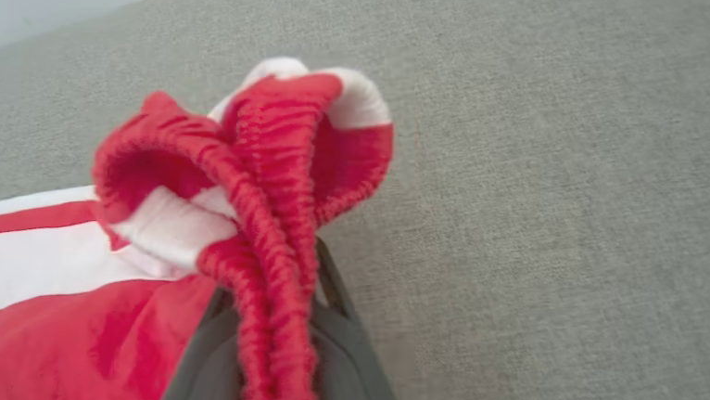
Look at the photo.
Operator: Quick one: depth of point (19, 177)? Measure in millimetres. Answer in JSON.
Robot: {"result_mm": 231}
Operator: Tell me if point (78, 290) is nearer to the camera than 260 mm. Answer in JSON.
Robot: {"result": true}
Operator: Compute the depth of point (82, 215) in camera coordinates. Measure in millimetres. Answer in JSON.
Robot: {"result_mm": 206}
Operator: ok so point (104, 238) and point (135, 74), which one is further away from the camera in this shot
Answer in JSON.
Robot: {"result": "point (135, 74)"}
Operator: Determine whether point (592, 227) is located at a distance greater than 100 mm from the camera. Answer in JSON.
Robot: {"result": true}
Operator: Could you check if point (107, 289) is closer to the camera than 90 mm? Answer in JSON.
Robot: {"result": false}
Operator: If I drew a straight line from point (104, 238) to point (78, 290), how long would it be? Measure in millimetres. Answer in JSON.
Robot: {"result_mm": 26}
